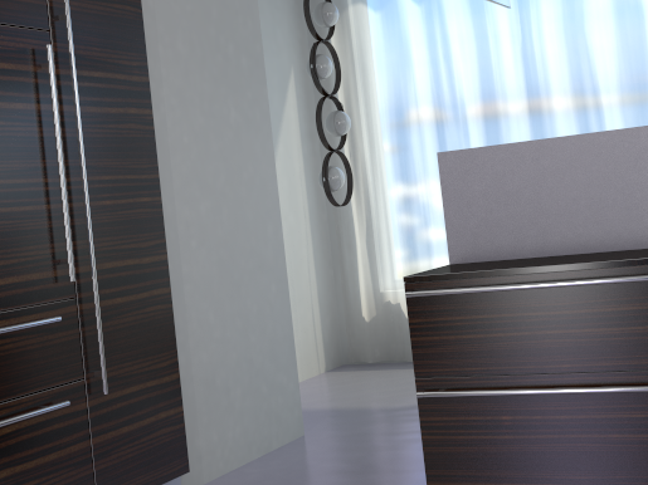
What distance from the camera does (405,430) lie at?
5.56 metres

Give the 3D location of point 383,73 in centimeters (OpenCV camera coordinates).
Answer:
(41, -117, 765)

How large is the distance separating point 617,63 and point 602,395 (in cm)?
370

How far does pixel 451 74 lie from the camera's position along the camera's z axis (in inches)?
294

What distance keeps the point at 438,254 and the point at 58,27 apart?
3966 mm

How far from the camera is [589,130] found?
7.07m

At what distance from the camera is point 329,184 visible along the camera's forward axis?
6624 mm

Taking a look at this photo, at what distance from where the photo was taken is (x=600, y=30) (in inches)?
274

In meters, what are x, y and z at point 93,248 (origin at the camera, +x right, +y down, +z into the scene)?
(-0.88, 0.02, 4.27)

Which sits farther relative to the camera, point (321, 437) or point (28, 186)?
point (321, 437)

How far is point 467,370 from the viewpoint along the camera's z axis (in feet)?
12.9

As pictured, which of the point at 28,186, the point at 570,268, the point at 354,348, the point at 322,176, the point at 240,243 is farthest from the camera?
the point at 354,348

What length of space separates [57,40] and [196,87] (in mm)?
1023

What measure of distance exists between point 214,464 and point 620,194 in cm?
215

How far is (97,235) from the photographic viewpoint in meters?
4.30

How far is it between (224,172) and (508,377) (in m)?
1.95

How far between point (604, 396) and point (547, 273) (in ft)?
1.45

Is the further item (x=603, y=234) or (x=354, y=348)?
(x=354, y=348)

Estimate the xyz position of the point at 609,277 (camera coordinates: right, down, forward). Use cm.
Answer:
(94, 11, 367)

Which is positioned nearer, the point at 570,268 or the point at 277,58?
the point at 570,268

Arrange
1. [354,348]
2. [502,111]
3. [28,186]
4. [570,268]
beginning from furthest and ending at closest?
[354,348]
[502,111]
[28,186]
[570,268]

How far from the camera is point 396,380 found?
23.4 feet

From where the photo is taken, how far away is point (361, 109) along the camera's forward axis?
25.6ft
